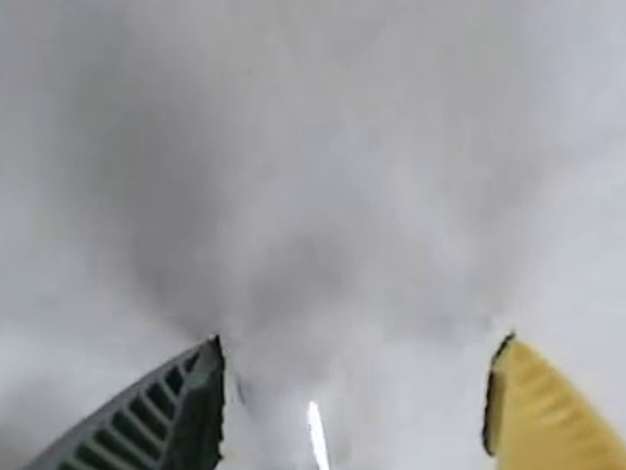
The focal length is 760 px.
From the camera, how far is the surface at 189,238? Answer: I'd estimate 0.129 m.
0.1 m: is the surface at 458,280 farther than that from the camera? Yes or no? Answer: Yes
At what distance from the camera does the surface at 43,277 appear? Answer: 0.126 m from the camera.
